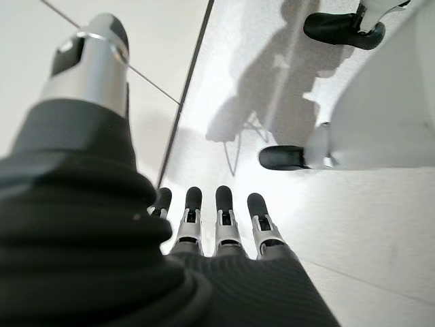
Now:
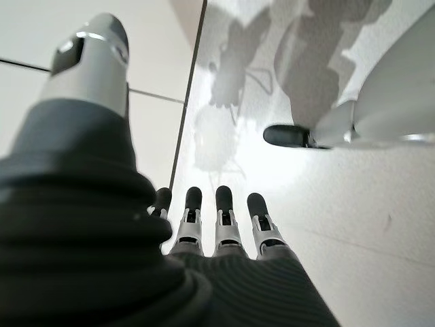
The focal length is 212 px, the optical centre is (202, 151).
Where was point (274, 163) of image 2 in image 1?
[270, 179]
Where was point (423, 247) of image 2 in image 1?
[431, 284]
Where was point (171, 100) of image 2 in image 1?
[166, 95]
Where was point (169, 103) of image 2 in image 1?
[164, 97]
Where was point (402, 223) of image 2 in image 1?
[407, 254]
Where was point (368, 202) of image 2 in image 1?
[371, 229]
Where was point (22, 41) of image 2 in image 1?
out of view
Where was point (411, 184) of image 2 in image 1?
[414, 210]
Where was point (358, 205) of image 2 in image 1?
[360, 231]
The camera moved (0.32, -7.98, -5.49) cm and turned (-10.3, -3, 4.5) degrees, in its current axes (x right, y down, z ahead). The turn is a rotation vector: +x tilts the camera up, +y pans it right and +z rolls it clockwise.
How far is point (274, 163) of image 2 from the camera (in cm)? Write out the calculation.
Match in image 1: (270, 179)
Lens distortion: small
Without the rotation = (270, 179) rotated by (10.3, 3, -4.5) degrees = (283, 135)
Shift in y = 135 - 163 = -28 px
Pixels from centre = 135 - 151 = -16 px
Depth = (focal length × move down - pixels from centre × move ahead) / shift = (212 × (-7.98) - (-16) × (-5.49)) / (-28) = (-1691.76 - 87.84) / (-28) = -1779.6 / (-28) = 63.6 cm
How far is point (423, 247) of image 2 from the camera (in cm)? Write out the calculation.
Match in image 1: (431, 284)
Lens distortion: too large to triangulate
Depth ≈ 59.7 cm
